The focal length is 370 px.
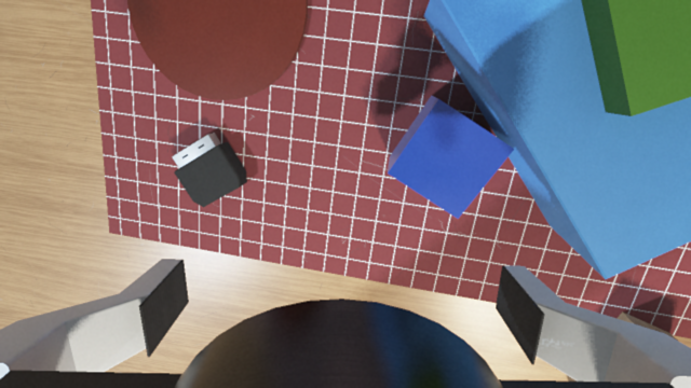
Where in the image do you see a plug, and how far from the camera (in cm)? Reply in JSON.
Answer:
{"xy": [209, 169], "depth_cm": 21.3}

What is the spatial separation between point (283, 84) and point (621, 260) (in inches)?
7.04

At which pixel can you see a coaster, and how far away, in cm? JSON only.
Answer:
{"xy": [220, 42], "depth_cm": 20.0}

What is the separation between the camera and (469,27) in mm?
131

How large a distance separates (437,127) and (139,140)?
0.589 ft

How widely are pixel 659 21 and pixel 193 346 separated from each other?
306 mm

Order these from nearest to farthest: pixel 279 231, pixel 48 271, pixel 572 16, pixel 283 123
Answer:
1. pixel 572 16
2. pixel 283 123
3. pixel 279 231
4. pixel 48 271

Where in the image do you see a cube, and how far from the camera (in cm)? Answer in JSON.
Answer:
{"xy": [447, 157], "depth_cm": 16.6}

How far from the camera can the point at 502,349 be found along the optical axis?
23.6cm

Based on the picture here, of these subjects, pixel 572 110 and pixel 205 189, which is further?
pixel 205 189

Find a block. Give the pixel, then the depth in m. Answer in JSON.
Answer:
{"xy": [640, 52], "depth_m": 0.113}

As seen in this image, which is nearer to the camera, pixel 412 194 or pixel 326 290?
pixel 412 194

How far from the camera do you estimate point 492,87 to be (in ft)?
0.45

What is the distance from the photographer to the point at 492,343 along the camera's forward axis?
0.774 feet

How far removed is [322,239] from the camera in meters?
0.23

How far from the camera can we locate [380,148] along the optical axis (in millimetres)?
209

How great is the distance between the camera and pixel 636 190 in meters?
0.14

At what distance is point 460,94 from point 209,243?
0.584ft

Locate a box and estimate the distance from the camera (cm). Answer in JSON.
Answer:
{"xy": [569, 130], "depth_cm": 13.6}

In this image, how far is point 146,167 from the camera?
0.765 ft

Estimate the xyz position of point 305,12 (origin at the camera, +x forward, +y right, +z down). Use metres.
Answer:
(0.190, -0.021, -0.093)

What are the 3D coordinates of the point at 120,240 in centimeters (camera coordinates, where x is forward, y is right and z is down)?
(25.3, -15.3, 3.2)
